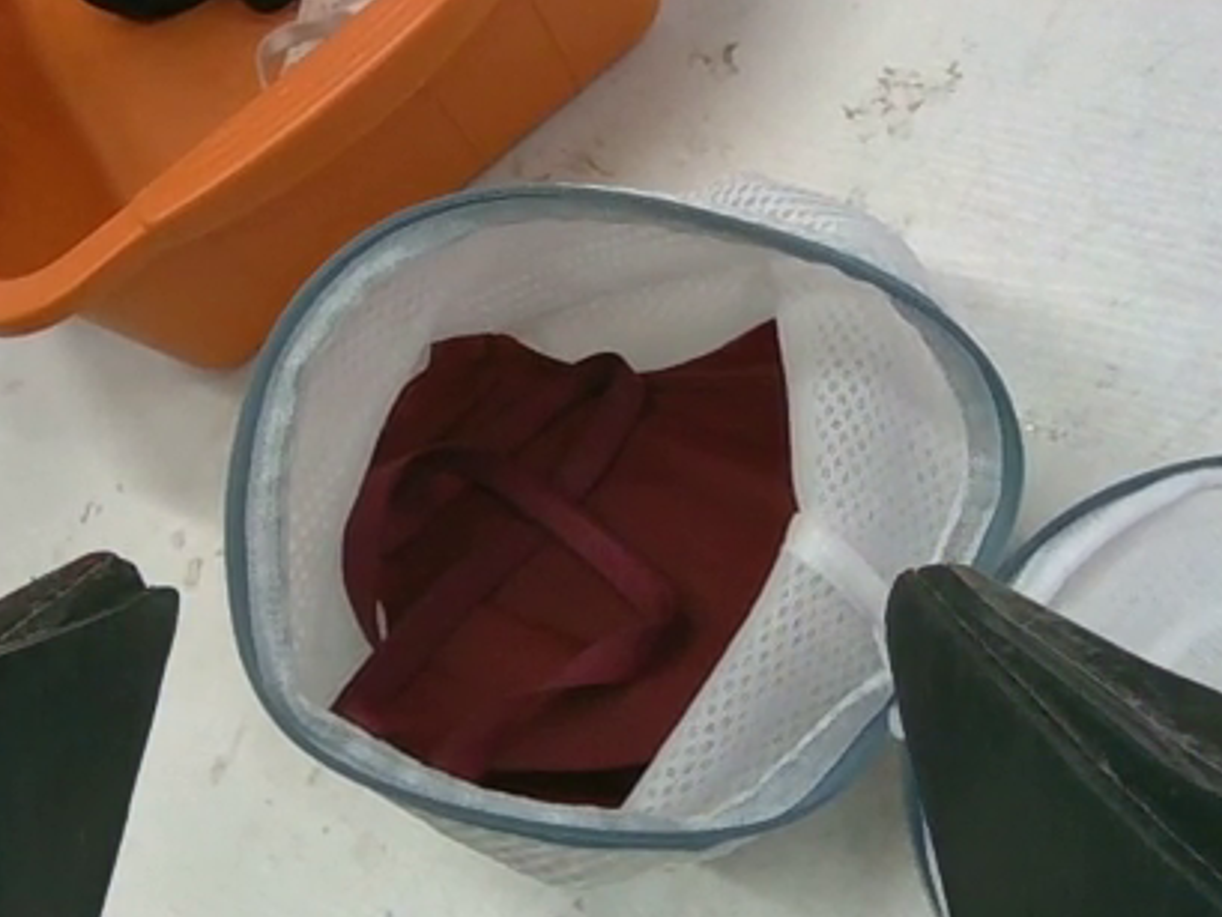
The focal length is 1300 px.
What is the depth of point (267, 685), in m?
0.27
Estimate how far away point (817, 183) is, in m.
0.42
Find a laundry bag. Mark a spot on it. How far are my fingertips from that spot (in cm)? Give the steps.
Where the fingertips would meet: pixel (519, 579), depth ≈ 14.9 cm
Laundry bag: pixel (569, 270), depth ≈ 32.0 cm
Forward = object depth − fingertip depth = 32.0 − 14.9 = 17.1 cm
Right of the fingertips ≈ 0.9 cm
Down from the fingertips ≈ -5.5 cm
Distance = √(forward² + right² + down²) = √(17.1² + 0.9² + (-5.5)²) = 18.0 cm
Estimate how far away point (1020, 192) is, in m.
0.39
